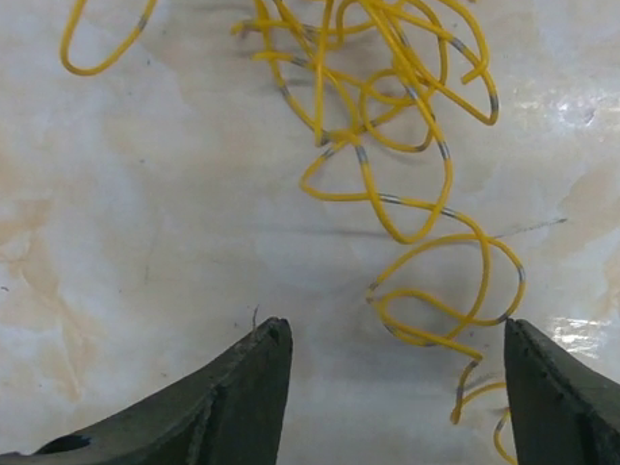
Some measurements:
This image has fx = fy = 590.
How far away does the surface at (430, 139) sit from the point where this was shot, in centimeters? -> roughly 14.8cm
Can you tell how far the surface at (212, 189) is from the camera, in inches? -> roughly 6.4in
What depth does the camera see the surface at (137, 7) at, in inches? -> roughly 6.2in
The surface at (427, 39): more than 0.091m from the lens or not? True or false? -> true
